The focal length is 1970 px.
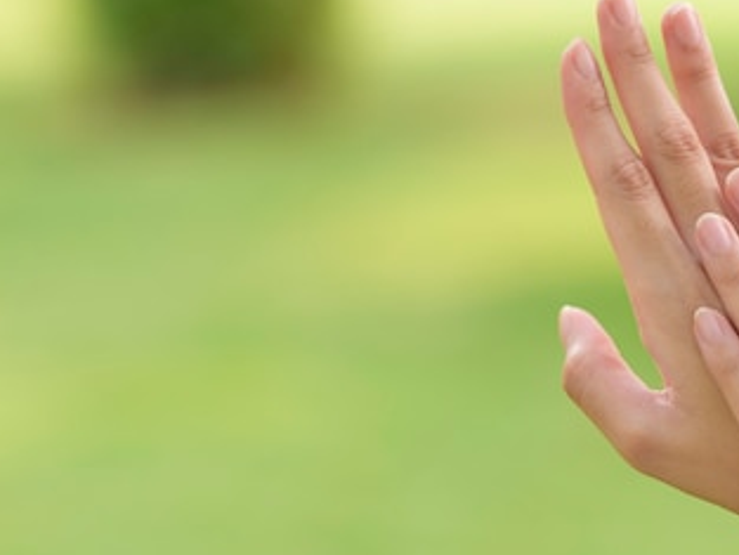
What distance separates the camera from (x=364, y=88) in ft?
28.5

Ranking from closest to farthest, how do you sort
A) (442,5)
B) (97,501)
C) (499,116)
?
(97,501), (499,116), (442,5)

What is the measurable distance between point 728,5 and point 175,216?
483 centimetres

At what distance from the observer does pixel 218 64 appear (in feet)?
28.1

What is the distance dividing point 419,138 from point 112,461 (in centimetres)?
341

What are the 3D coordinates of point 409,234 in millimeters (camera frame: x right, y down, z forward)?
(129, -137, 6342)

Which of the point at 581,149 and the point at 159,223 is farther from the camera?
the point at 159,223

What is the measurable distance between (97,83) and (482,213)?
277cm

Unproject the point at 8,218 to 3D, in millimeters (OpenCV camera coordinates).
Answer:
(-1220, -199, 6744)

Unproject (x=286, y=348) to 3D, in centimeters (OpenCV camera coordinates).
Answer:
(-22, 19, 529)

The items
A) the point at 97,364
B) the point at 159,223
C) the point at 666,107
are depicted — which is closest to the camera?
the point at 666,107

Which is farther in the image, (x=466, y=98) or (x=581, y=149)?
(x=466, y=98)

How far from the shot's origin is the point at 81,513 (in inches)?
167

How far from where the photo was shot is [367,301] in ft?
18.5

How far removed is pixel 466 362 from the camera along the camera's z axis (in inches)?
201

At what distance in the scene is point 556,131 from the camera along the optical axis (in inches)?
307

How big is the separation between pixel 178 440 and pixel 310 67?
430 cm

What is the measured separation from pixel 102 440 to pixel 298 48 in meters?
4.23

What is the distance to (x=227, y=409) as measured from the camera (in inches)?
189

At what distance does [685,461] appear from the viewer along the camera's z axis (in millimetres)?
1397

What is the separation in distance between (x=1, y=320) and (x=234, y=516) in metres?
1.71

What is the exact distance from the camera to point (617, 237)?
143 centimetres

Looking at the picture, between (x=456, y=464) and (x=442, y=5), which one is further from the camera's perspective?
(x=442, y=5)
